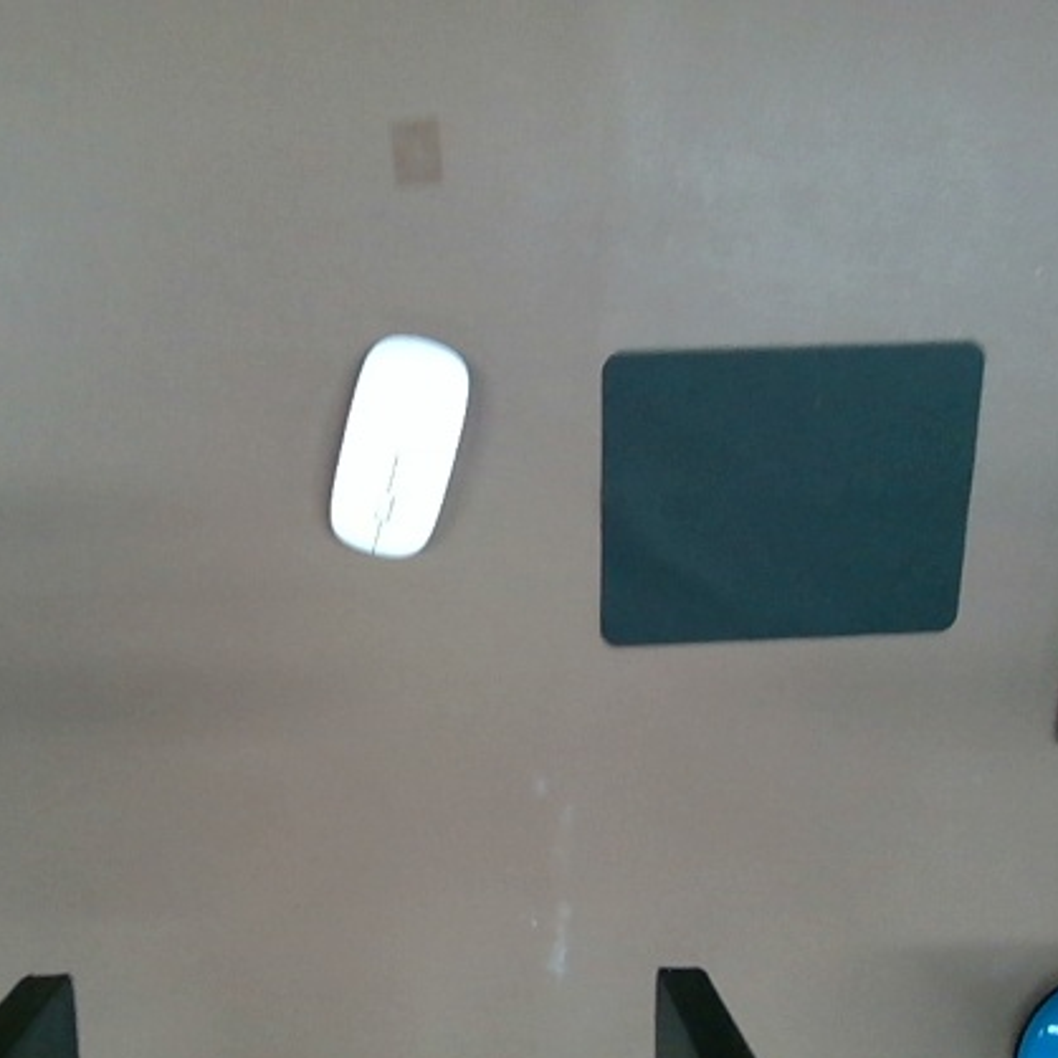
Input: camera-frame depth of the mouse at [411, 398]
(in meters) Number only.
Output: 0.514
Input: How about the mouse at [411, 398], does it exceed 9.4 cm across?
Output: no
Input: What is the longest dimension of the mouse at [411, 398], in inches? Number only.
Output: 4.6
